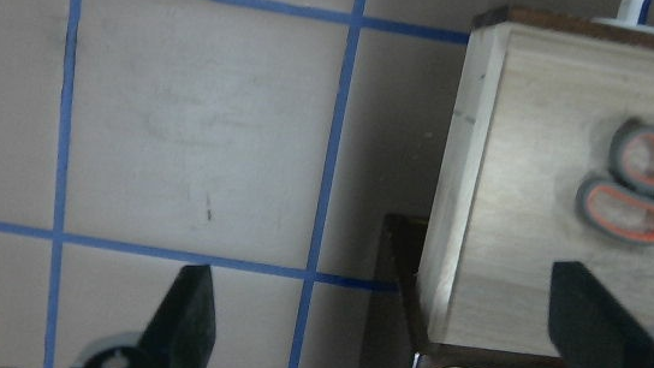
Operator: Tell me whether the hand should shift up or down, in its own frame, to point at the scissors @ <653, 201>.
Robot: down
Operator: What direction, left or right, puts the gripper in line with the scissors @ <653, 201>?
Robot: right
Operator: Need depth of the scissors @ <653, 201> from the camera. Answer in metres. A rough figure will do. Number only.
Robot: 0.38
